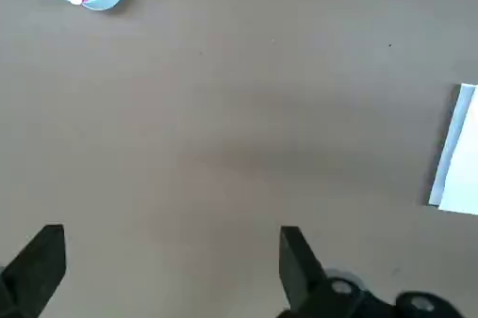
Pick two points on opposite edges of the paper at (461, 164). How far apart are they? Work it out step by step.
Actual size ~ 22.1 cm
Edge pixels: (461, 85), (461, 212)
Size in the image = 212 - 85 = 127 px
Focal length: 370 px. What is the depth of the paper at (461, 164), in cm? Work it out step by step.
Distance from the camera = focal length * actual size / size in the image = 370 * 22.1 / 127 = 64.4 cm
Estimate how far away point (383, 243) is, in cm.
63.7
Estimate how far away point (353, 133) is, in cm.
60.4
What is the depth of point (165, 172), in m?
0.614
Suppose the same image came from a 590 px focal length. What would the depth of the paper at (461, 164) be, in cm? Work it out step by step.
Distance from the camera = focal length * actual size / size in the image = 590 * 22.1 / 127 = 102.7 cm
